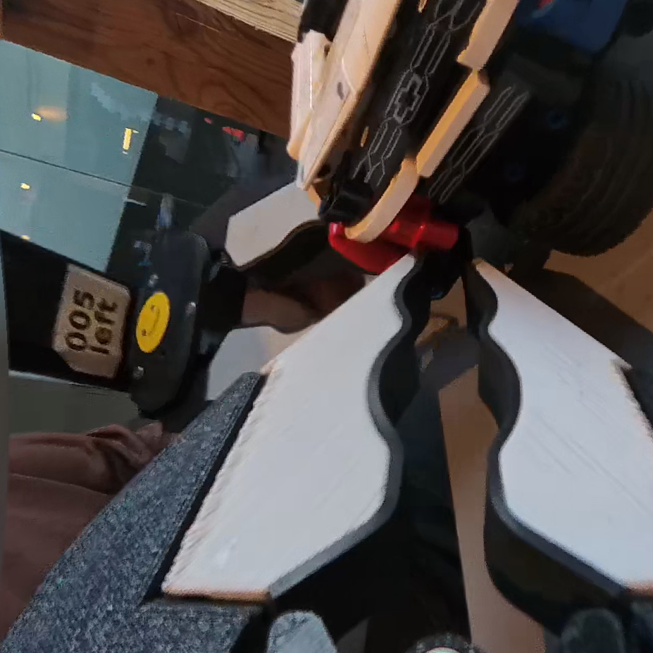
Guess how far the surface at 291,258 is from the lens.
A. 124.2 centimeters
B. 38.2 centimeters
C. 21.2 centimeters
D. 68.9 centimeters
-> C.
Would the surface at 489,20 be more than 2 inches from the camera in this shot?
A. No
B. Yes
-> B.
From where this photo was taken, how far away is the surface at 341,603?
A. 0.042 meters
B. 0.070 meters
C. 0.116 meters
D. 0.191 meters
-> B.
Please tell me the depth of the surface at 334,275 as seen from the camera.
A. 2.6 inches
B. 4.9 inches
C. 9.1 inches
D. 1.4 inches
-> C.
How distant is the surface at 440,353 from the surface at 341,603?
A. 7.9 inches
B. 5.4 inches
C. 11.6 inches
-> B.
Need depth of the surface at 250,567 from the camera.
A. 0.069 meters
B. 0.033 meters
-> A.
